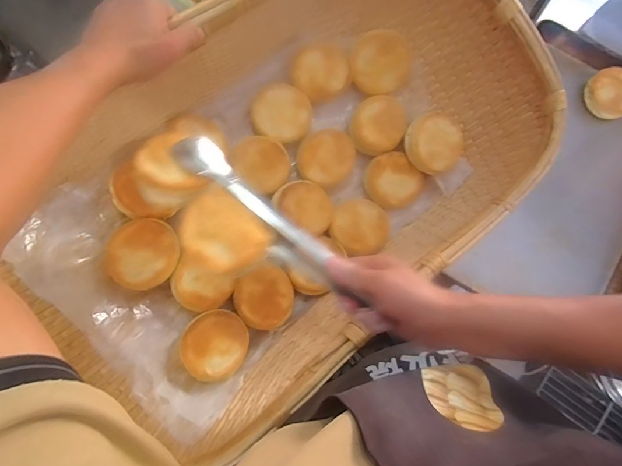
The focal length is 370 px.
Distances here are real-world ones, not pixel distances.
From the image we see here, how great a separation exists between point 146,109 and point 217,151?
171 mm

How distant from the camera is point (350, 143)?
646 millimetres

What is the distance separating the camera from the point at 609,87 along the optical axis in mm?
785

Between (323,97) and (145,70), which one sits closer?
(145,70)

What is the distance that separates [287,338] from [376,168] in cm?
32.3

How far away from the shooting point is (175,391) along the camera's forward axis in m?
0.510

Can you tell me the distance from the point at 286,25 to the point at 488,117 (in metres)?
0.379

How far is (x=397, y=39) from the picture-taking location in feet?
2.013

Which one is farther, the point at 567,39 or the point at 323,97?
the point at 567,39

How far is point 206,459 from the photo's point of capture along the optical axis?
0.420 m

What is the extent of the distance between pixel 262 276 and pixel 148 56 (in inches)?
13.34

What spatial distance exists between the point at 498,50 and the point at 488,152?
0.161 meters

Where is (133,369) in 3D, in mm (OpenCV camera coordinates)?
(-232, 179, 479)

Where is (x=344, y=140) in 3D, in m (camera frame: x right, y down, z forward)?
(0.057, -0.160, 0.641)

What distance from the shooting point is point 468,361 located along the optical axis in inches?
15.37

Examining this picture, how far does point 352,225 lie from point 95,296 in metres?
0.405

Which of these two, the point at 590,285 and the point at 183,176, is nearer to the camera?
the point at 183,176

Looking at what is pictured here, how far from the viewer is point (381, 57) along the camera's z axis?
634mm

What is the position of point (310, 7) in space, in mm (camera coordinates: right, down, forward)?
(-2, -377, 619)

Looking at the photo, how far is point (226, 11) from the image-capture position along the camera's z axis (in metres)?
0.462

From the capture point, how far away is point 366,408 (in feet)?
0.891

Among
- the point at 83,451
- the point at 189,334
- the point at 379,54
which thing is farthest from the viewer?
the point at 379,54

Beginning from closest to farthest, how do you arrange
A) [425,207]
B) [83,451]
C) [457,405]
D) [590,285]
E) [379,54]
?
[83,451] < [457,405] < [379,54] < [425,207] < [590,285]
